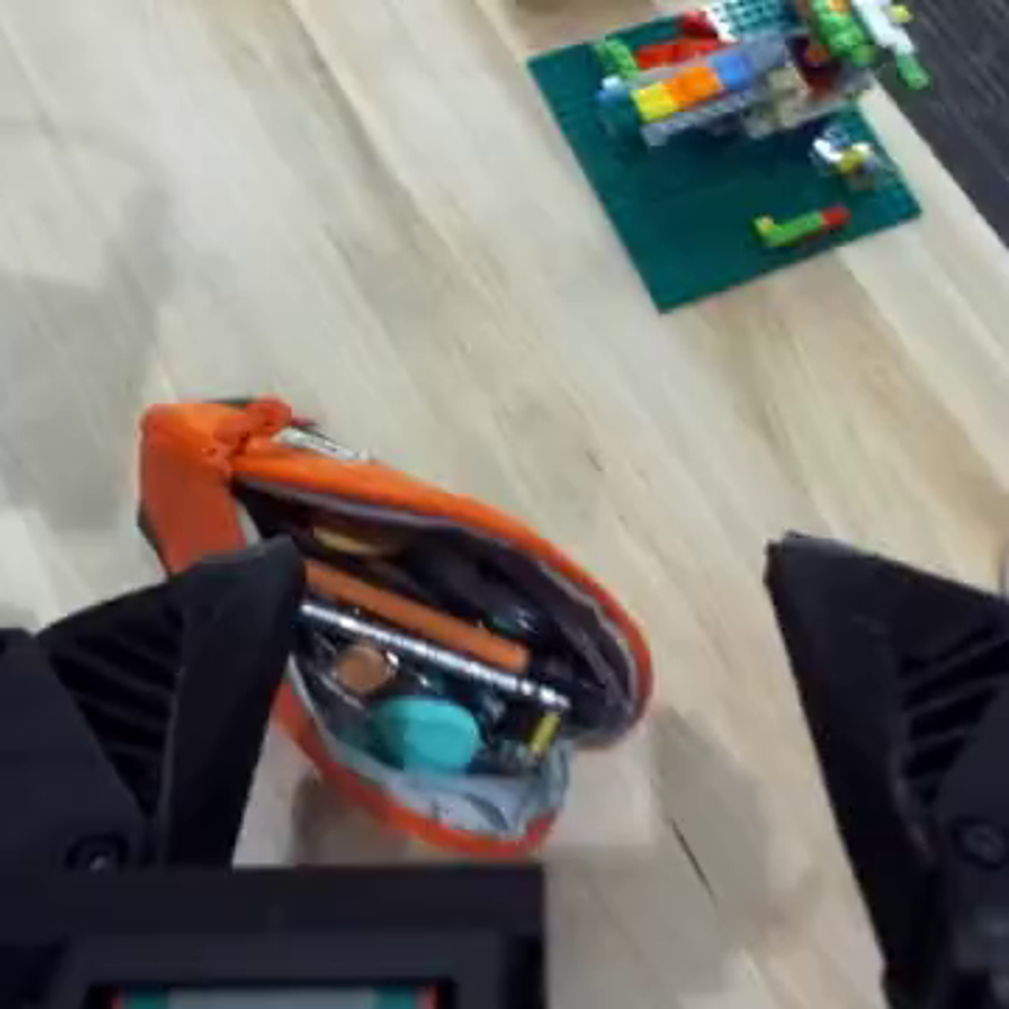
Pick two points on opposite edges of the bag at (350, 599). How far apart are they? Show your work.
Real span ≈ 20.5 cm
Edges: (143, 451), (570, 756)
Span in the image = √((570 − 143)² + (756 − 451)²) = 525 px
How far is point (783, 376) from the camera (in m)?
0.51
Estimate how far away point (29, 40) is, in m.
0.52
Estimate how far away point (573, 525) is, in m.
0.47
